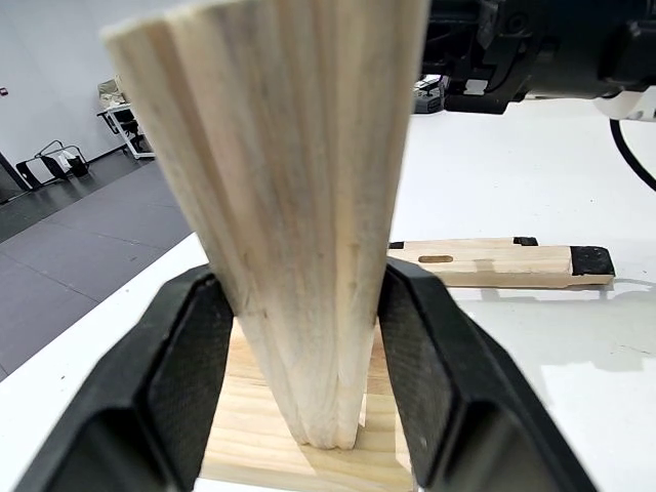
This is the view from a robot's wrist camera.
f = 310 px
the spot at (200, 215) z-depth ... 6.6 centimetres
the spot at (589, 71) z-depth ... 12.1 centimetres
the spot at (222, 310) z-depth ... 8.2 centimetres
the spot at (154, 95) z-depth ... 5.4 centimetres
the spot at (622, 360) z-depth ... 20.2 centimetres
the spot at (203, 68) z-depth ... 5.1 centimetres
